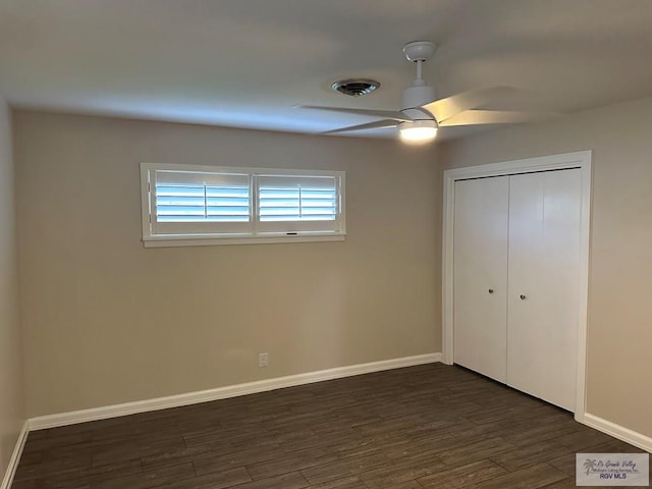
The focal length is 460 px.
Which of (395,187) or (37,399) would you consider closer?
(37,399)

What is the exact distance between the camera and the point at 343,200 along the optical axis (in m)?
4.41

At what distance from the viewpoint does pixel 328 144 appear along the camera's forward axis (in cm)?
432

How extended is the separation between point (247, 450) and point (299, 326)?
1351 mm

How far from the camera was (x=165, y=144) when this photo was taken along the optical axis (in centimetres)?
369

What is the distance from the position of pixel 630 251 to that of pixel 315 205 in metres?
2.49

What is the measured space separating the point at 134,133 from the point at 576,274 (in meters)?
3.54

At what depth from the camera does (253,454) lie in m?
3.07

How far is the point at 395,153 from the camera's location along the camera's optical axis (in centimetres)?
462

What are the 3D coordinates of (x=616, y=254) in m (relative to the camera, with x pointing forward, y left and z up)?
(3.22, -2.01, -0.07)

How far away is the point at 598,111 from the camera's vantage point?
329 centimetres

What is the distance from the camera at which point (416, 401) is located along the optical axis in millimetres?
3898

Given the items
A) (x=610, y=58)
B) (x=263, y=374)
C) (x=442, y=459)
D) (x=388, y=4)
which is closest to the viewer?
(x=388, y=4)

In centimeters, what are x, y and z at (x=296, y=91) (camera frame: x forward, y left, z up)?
(276, 17, 91)

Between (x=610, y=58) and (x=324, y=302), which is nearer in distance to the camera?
(x=610, y=58)

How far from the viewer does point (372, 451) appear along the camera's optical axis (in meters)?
3.10

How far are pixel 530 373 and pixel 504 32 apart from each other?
3.00m

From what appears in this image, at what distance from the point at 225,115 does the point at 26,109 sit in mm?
1347

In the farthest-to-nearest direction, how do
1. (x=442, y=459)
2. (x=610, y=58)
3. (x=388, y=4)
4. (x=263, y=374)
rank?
(x=263, y=374) > (x=442, y=459) > (x=610, y=58) > (x=388, y=4)

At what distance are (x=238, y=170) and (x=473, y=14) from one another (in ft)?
8.45

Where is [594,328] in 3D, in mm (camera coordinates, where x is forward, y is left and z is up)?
(3393, -1959, -613)

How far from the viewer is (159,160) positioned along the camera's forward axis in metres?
3.68

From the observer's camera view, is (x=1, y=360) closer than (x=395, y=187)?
Yes
